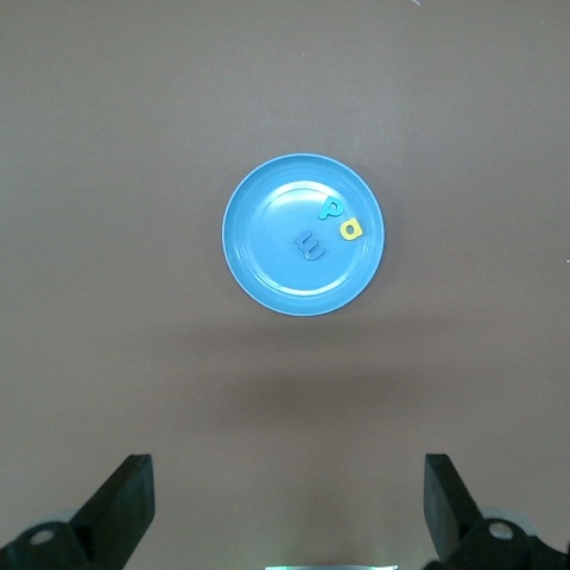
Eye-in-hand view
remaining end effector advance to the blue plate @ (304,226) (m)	0.42
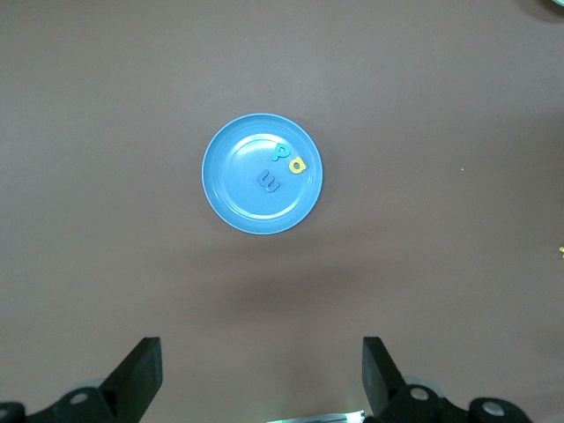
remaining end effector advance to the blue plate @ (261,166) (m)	0.42
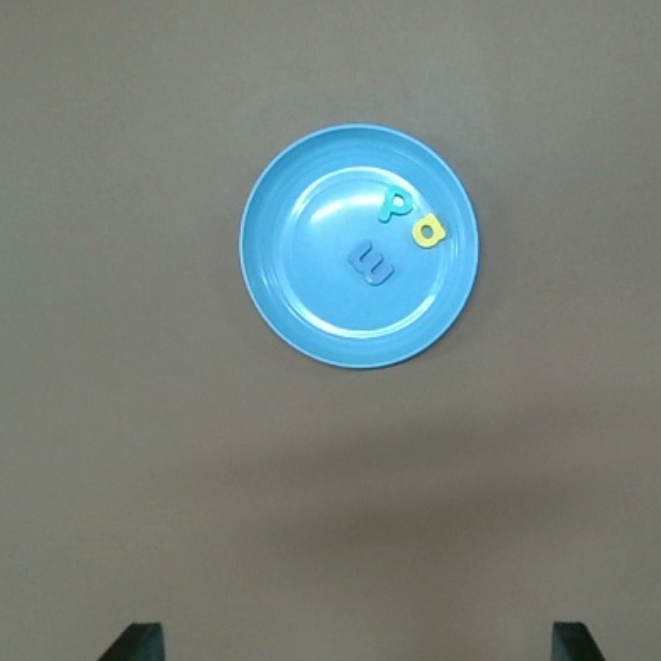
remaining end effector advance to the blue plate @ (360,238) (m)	0.41
